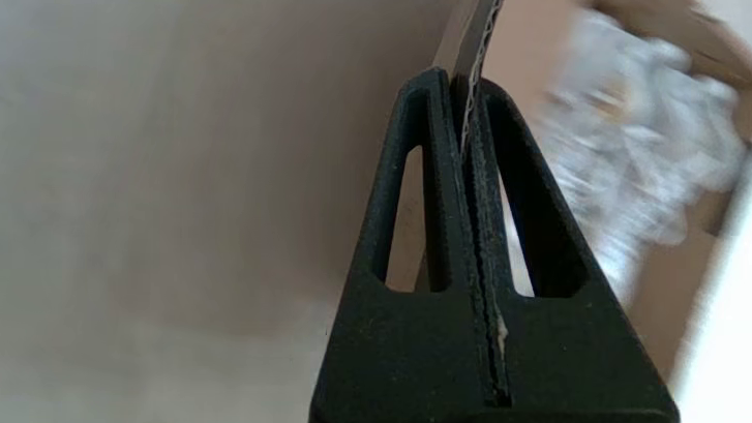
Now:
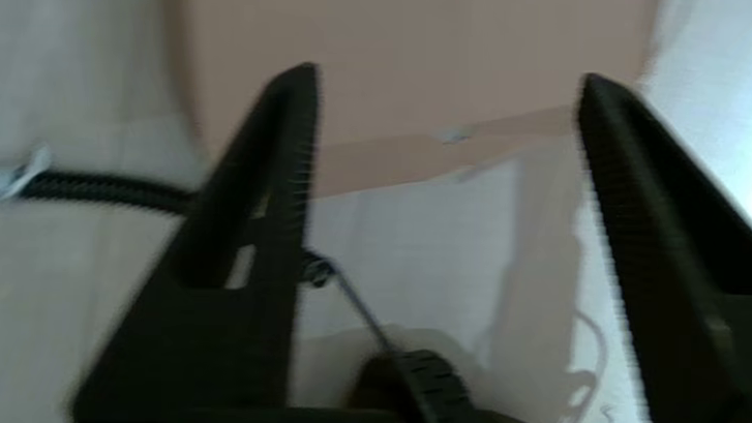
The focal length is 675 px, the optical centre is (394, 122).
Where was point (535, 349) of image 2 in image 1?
out of view
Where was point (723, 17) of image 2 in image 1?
hidden
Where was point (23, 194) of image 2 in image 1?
out of view
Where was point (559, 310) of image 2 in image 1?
out of view
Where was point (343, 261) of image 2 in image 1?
out of view
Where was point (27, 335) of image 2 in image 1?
out of view
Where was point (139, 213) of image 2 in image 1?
out of view
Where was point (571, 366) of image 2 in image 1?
out of view
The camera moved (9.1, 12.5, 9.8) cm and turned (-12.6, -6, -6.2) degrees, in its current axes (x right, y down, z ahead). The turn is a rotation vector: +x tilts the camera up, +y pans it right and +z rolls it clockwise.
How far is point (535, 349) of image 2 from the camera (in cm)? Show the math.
Match in image 1: out of view, so can't triangulate
Estimated depth ≈ 77.3 cm
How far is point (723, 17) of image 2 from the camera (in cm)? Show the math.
Match in image 1: hidden, so can't triangulate
Estimated depth ≈ 72.8 cm
